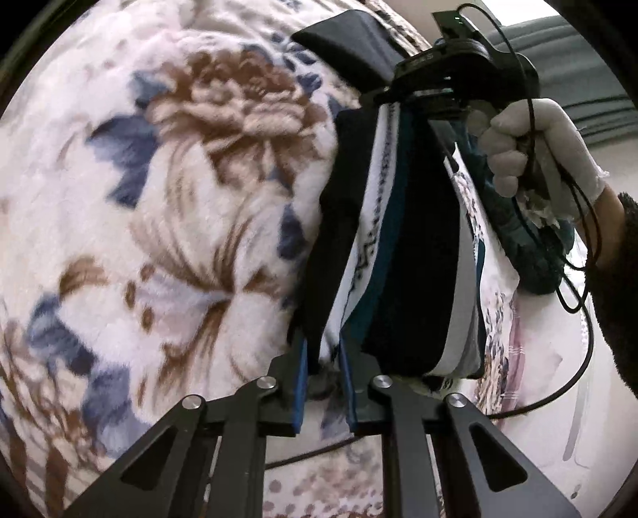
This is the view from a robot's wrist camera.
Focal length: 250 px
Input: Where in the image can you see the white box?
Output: Not in this picture.
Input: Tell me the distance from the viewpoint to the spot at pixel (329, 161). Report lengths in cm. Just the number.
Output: 17.9
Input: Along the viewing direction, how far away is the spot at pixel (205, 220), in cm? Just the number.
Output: 11.3
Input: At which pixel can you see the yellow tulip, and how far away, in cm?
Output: Not in view.
